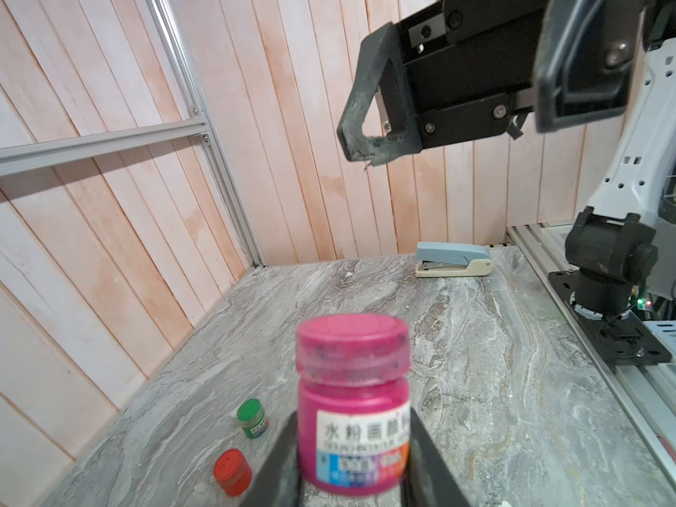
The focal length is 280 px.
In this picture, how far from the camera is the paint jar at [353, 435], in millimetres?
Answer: 65 mm
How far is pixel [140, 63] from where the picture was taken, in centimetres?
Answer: 59.5 cm
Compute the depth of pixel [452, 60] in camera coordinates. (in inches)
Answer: 5.8 in
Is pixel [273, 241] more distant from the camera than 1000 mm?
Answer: no
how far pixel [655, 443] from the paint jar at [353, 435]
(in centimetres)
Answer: 39.2 cm
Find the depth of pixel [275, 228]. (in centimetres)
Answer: 81.5 cm
